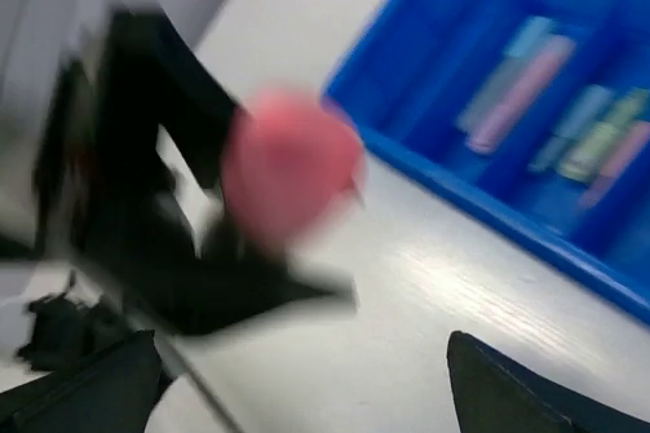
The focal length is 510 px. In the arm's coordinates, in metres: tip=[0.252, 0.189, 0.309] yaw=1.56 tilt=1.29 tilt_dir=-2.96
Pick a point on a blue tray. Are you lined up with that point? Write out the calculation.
Blue tray: at (648, 29)
Where the gripper would land, going straight down: (526, 421)
Gap right in the picture: about 0.133 m
Gap up in the picture: about 0.275 m
Picture right, in the arm's axes = (cos(yaw), sin(yaw)) = (cos(1.56), sin(1.56)) = (0.011, 1.000)
Picture up, in the arm's axes = (-sin(yaw), cos(yaw)) = (-1.000, 0.011)
Move = gap right * picture right + gap up * picture up = 0.133 * (0.011, 1.000) + 0.275 * (-1.000, 0.011) = (-0.274, 0.136) m
Goal = tip + move = (0.252, 0.189) + (-0.274, 0.136) = (-0.022, 0.325) m
Length of the move = sqrt((-0.274)^2 + 0.136^2) = 0.306 m
Lined up (within 0.02 m)? 0.306 >= 0.02, so no
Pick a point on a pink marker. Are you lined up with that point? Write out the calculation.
Pink marker: at (558, 48)
Where the gripper would land, going straight down: (526, 421)
Gap right in the picture: about 0.072 m
Gap up in the picture: about 0.298 m
Picture right, in the arm's axes = (cos(yaw), sin(yaw)) = (cos(1.56), sin(1.56)) = (0.011, 1.000)
Picture up, in the arm's axes = (-sin(yaw), cos(yaw)) = (-1.000, 0.011)
Move = gap right * picture right + gap up * picture up = 0.072 * (0.011, 1.000) + 0.298 * (-1.000, 0.011) = (-0.297, 0.075) m
Goal = tip + move = (0.252, 0.189) + (-0.297, 0.075) = (-0.045, 0.264) m
Length of the move = sqrt((-0.297)^2 + 0.075^2) = 0.306 m
Lined up (within 0.02 m)? 0.306 >= 0.02, so no
